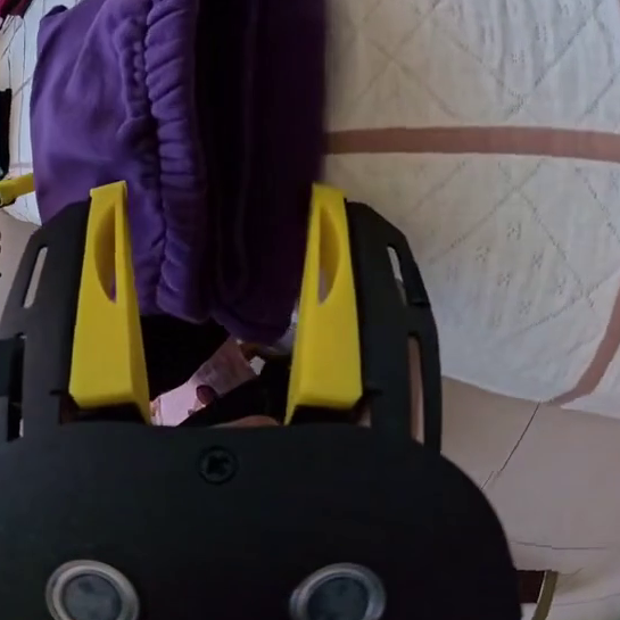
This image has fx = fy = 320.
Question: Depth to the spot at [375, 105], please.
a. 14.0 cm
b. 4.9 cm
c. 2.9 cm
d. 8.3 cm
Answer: a

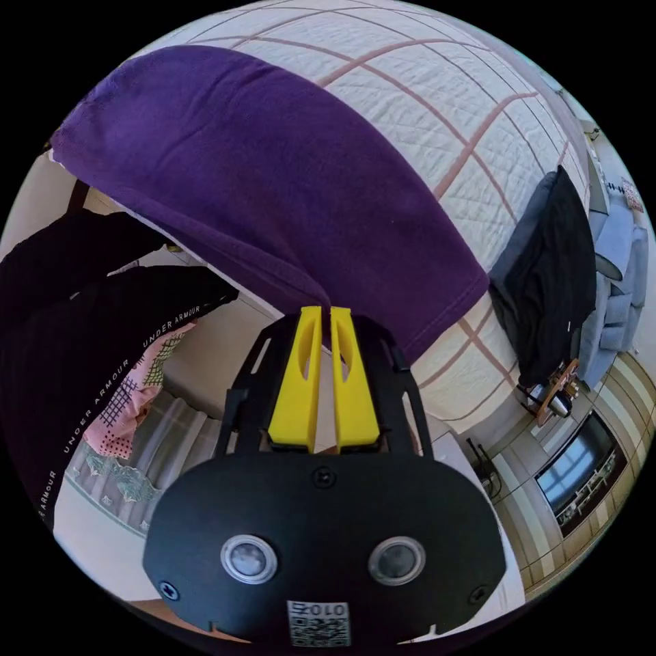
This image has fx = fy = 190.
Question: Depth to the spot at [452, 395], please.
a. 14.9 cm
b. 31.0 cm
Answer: b

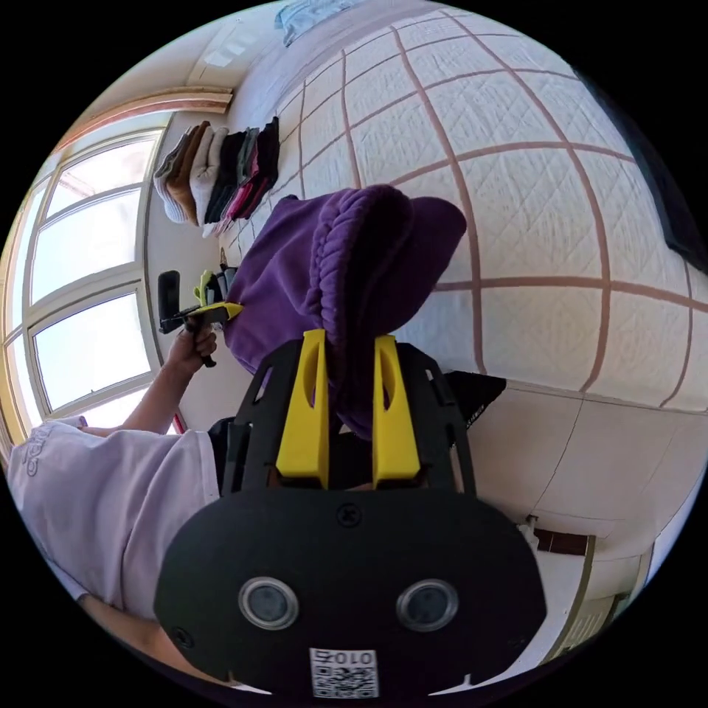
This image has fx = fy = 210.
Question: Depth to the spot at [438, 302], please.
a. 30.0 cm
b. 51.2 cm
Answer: a

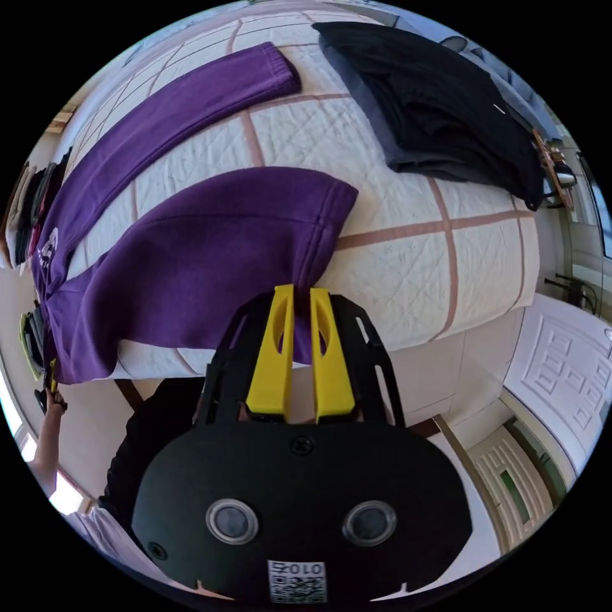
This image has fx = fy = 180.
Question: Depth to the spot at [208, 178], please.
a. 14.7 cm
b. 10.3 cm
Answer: a

